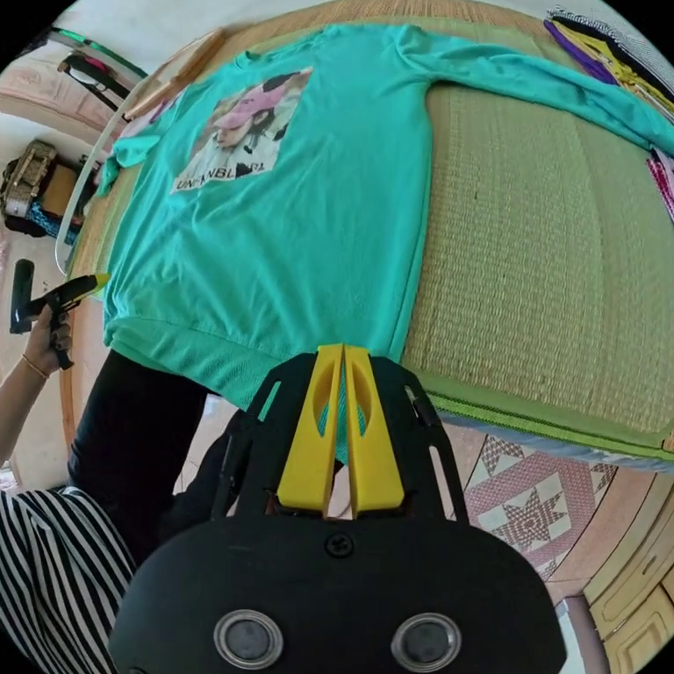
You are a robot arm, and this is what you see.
Along the viewing direction, how far away is point (492, 173) (millimetres)? Roughly is fine. Just the number. 217
Could you work out the distance between point (523, 474) and point (477, 353) (millimetres)? Roughly is fine. Just the number. 861
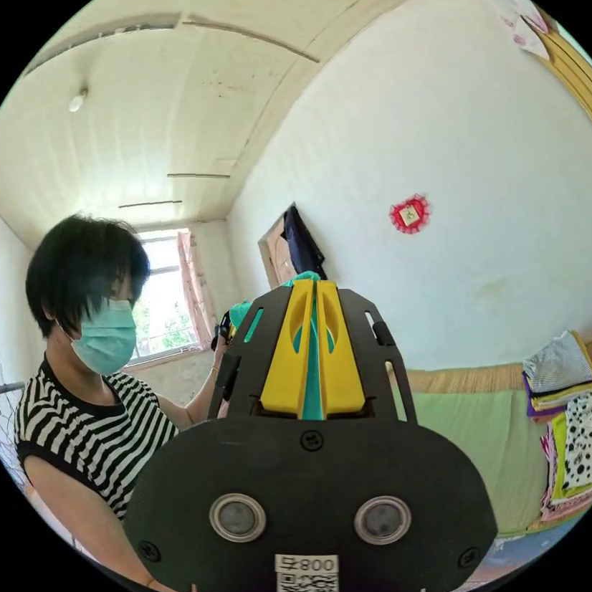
Along the viewing direction, how far away is point (426, 294) (millimetres)? Roughly is fine. Just the number. 1289
Could you work out the distance between point (231, 150) and point (426, 294) (millimetres)? Roughly is fine. Just the number. 2843
